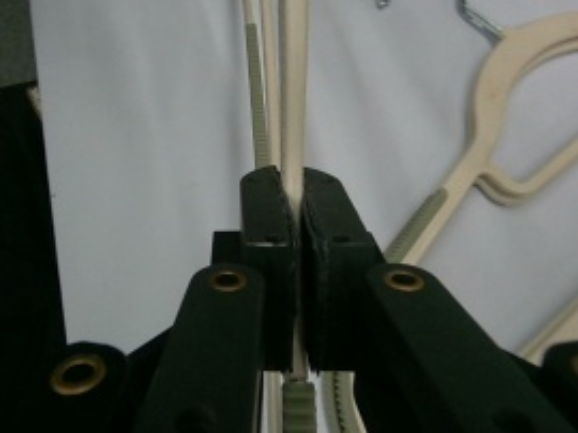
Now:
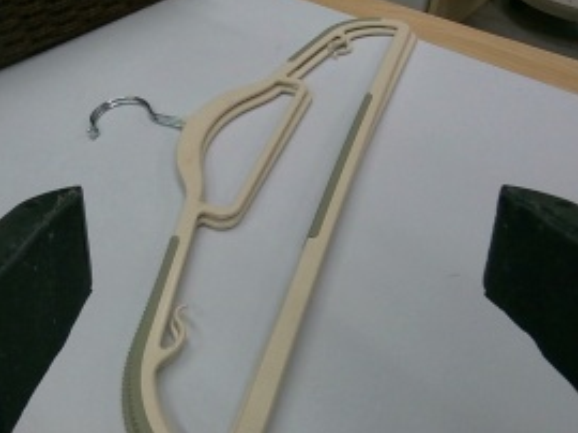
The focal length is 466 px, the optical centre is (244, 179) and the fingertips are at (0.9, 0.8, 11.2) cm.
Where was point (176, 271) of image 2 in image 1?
[431, 232]
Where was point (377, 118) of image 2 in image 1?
out of view
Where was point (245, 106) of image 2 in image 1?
out of view
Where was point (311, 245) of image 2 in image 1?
out of view
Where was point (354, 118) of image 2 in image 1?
out of view
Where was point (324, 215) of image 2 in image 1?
out of view
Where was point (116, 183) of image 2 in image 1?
[390, 80]
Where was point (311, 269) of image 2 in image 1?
out of view
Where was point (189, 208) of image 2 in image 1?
[471, 161]
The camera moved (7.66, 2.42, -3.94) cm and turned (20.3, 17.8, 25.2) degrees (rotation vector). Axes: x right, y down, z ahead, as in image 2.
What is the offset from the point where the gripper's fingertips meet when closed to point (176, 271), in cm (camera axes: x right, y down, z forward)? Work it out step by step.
In image 1: (431, 232)
Lens distortion: small
Without the rotation = (431, 232) rotated by (-20.3, -17.8, -25.2) degrees = (329, 340)
Disparity in x = 329 - 176 = 153 px
Pixels from centre = 329 - 244 = 85 px
Depth = (focal length × move right - pixels from centre × move ahead) / disparity = (466 × 7.66 - 85 × (-3.94)) / 153 = (3569.56 - (-334.9)) / 153 = 3904.46 / 153 = 25.5 cm
Right of the camera = (x - centre x) × depth / focal length = (176 - 244) × 25.5 / 466 = -3.7 cm
Down from the camera = (y - centre y) × depth / focal length = (271 - 179) × 25.5 / 466 = 5.0 cm
From the fingertips = (right, down, depth) - fingertips = (-3.7, 5.0, 25.5) - (0.9, 0.8, 11.2) = (-4.6, 4.2, 14.3) cm
Between the fingers? no
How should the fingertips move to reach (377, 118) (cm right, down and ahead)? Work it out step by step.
In image 1: out of view, so can't triangulate
Depth ≈ 34.4 cm
Right of the camera = (x - centre x) × depth / focal length = (377 - 244) × 34.4 / 466 = 9.8 cm
Down from the camera = (y - centre y) × depth / focal length = (118 - 179) × 34.4 / 466 = -4.5 cm
From the fingertips = (right, down, depth) - fingertips = (9.8, -4.5, 34.4) - (0.9, 0.8, 11.2) = (8.9, -5.3, 23.2) cm
Between the fingers? no
